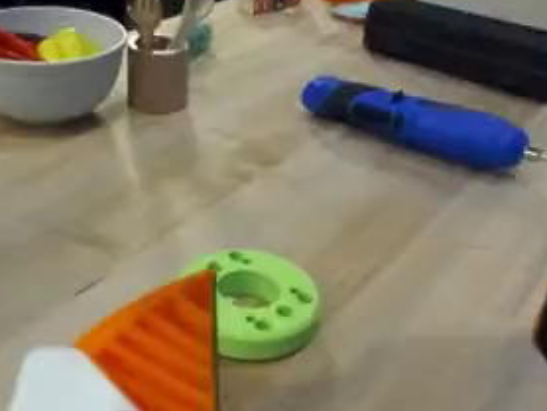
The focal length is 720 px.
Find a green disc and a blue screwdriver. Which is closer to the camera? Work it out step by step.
Green disc: pixel (266, 290), depth ≈ 45.0 cm
Blue screwdriver: pixel (467, 136), depth ≈ 60.4 cm
Comparison: 45.0 < 60.4
Answer: green disc
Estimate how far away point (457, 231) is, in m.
0.54
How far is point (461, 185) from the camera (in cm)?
59.9
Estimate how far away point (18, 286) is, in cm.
45.9
